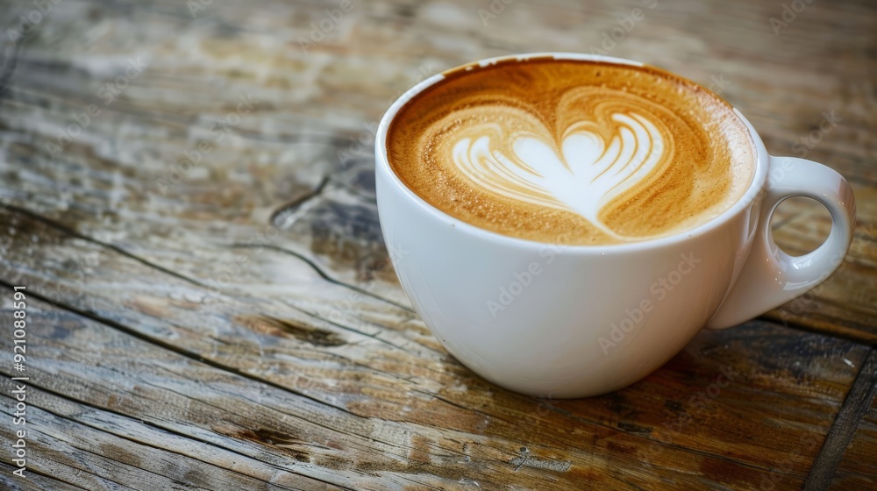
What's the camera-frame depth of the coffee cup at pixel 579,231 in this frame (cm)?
29.6 centimetres
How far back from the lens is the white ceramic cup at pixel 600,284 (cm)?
28.8 centimetres
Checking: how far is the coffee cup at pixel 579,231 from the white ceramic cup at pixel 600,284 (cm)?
1.6 centimetres
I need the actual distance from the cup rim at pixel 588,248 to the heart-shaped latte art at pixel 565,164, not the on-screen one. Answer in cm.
4.5 centimetres
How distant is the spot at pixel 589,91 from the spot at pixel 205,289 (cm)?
13.2 centimetres
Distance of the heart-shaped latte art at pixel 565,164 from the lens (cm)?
32.3 centimetres
